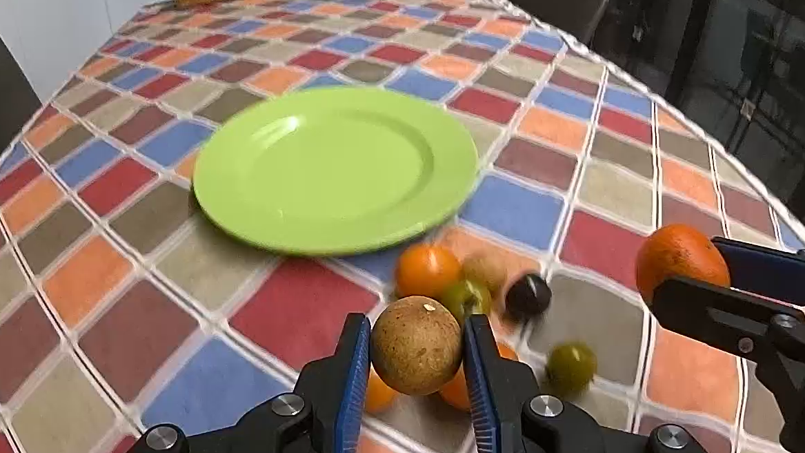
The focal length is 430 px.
**Measure the width of the round tan rough-skinned fruit seen at (414, 336) from the image.**
About 24 mm, judging by the image.

**How far from the camera would you say the round tan rough-skinned fruit seen at (414, 336) is?**
Roughly 108 mm.

